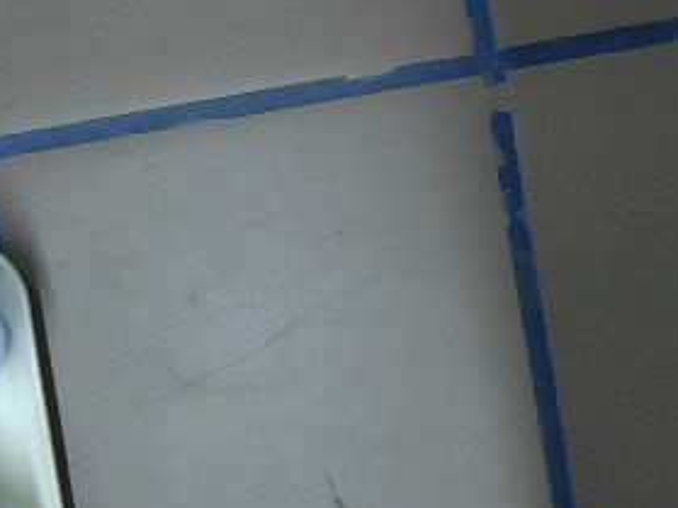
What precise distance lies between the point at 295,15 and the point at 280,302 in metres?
0.13

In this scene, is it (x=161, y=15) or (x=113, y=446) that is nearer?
(x=161, y=15)

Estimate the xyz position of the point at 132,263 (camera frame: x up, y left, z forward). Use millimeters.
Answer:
(-4, 95, 519)

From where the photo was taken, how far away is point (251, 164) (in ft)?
1.66

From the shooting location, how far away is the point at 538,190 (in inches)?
19.85

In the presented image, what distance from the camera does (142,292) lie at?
1.711ft

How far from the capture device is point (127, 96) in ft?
1.65

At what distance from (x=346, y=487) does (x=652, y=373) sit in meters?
0.15

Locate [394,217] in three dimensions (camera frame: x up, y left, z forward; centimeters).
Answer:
(1.7, -2.5, 50.9)

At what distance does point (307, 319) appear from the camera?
52.1 centimetres

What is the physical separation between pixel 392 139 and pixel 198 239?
10.0cm

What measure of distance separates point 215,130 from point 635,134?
186 millimetres

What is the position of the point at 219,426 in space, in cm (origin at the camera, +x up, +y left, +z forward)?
(-8.1, 5.6, 53.3)

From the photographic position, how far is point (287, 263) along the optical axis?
20.31 inches

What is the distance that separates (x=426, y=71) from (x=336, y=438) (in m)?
0.17

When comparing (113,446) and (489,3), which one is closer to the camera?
(489,3)

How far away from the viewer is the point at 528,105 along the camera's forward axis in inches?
19.55

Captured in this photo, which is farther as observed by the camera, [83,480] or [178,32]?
[83,480]

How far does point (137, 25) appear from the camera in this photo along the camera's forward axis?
0.50 m

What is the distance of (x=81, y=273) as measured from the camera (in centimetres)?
52.1

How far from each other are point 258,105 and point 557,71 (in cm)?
13.3
